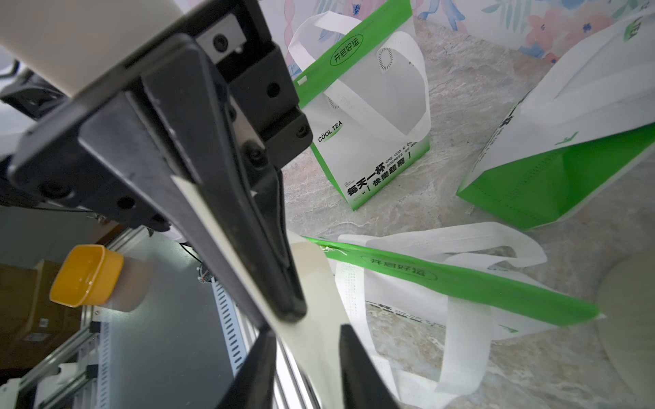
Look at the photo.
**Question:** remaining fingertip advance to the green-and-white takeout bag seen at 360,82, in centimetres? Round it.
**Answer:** 30

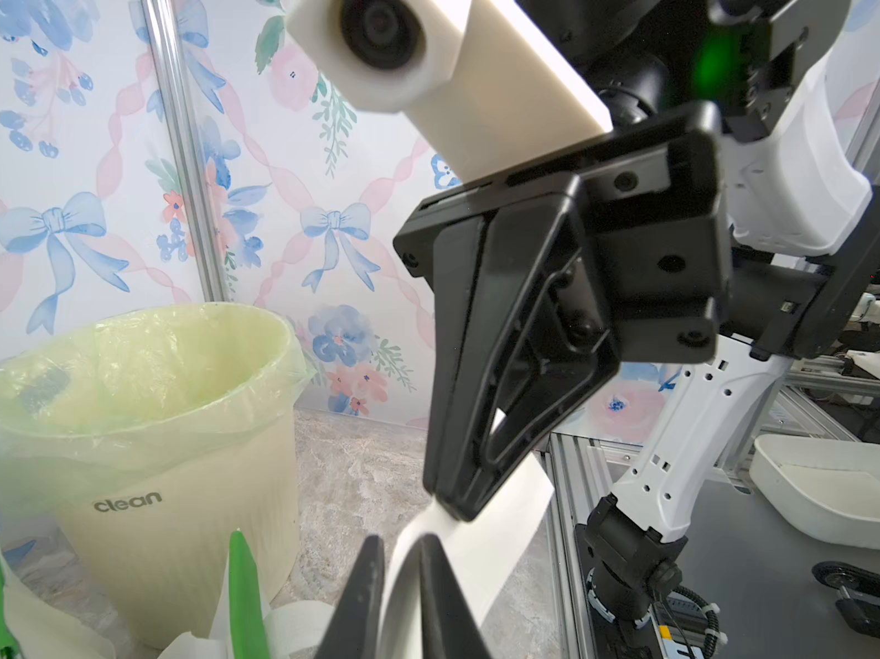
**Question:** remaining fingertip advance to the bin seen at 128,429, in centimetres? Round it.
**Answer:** 16

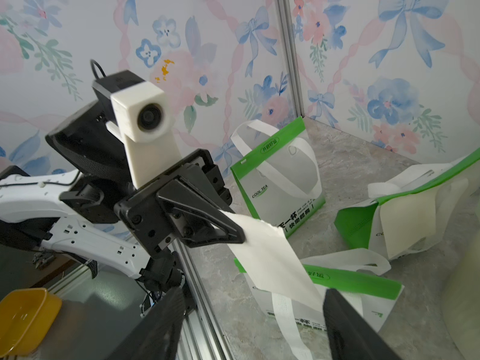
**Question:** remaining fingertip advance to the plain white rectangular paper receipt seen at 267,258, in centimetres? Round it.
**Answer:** 5

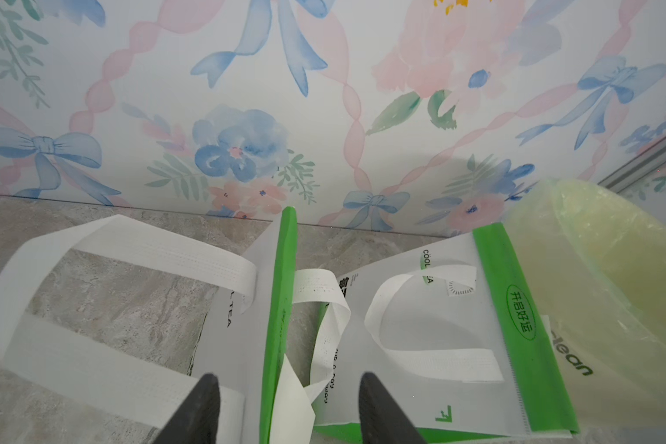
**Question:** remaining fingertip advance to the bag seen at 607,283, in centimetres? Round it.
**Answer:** 15

